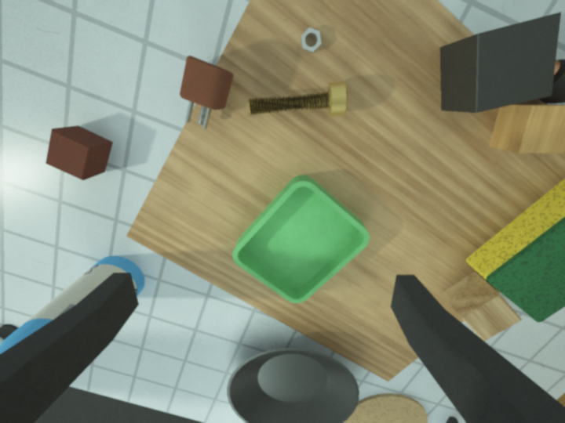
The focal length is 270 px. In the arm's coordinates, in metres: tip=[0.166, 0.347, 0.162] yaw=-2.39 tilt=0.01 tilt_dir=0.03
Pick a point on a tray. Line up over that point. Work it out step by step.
Tray: at (300, 240)
Where the gripper would land: (278, 188)
Offset right in the picture: about 0.020 m
Offset up in the picture: about -0.049 m
Picture right, in the arm's axes = (cos(yaw), sin(yaw)) = (cos(-2.39), sin(-2.39)) = (-0.731, -0.683)
Picture up, in the arm's axes = (-sin(yaw), cos(yaw)) = (0.683, -0.731)
Move = offset right * picture right + offset up * picture up = 0.020 * (-0.731, -0.683) + (-0.049) * (0.683, -0.731) = (-0.048, 0.022) m
Target = tip + move = (0.166, 0.347) + (-0.048, 0.022) = (0.118, 0.369) m
Length of the move = sqrt((-0.048)^2 + 0.022^2) = 0.053 m
Lined up before the move (within 0.02 m)? 0.053 >= 0.02, so no
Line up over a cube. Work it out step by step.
Cube: at (78, 152)
Where the gripper would land: (278, 188)
Offset right in the picture: about -0.144 m
Offset up in the picture: about 0.036 m
Picture right, in the arm's axes = (cos(yaw), sin(yaw)) = (cos(-2.39), sin(-2.39)) = (-0.731, -0.683)
Picture up, in the arm's axes = (-sin(yaw), cos(yaw)) = (0.683, -0.731)
Move = offset right * picture right + offset up * picture up = -0.144 * (-0.731, -0.683) + 0.036 * (0.683, -0.731) = (0.130, 0.072) m
Target = tip + move = (0.166, 0.347) + (0.130, 0.072) = (0.296, 0.419) m
Length of the move = sqrt(0.130^2 + 0.072^2) = 0.149 m
Lined up before the move (within 0.02 m)? 0.149 >= 0.02, so no
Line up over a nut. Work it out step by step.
Nut: at (317, 36)
Where the gripper would land: (278, 188)
Offset right in the picture: about 0.029 m
Offset up in the picture: about 0.110 m
Picture right, in the arm's axes = (cos(yaw), sin(yaw)) = (cos(-2.39), sin(-2.39)) = (-0.731, -0.683)
Picture up, in the arm's axes = (-sin(yaw), cos(yaw)) = (0.683, -0.731)
Move = offset right * picture right + offset up * picture up = 0.029 * (-0.731, -0.683) + 0.110 * (0.683, -0.731) = (0.054, -0.100) m
Target = tip + move = (0.166, 0.347) + (0.054, -0.100) = (0.220, 0.247) m
Length of the move = sqrt(0.054^2 + (-0.100)^2) = 0.114 m
Lined up before the move (within 0.02 m)? 0.114 >= 0.02, so no
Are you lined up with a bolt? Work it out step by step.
Bolt: at (315, 100)
Where the gripper would land: (278, 188)
Offset right in the picture: about 0.029 m
Offset up in the picture: about 0.070 m
Picture right, in the arm's axes = (cos(yaw), sin(yaw)) = (cos(-2.39), sin(-2.39)) = (-0.731, -0.683)
Picture up, in the arm's axes = (-sin(yaw), cos(yaw)) = (0.683, -0.731)
Move = offset right * picture right + offset up * picture up = 0.029 * (-0.731, -0.683) + 0.070 * (0.683, -0.731) = (0.027, -0.071) m
Target = tip + move = (0.166, 0.347) + (0.027, -0.071) = (0.193, 0.276) m
Length of the move = sqrt(0.027^2 + (-0.071)^2) = 0.076 m
Lined up (within 0.02 m)? 0.076 >= 0.02, so no
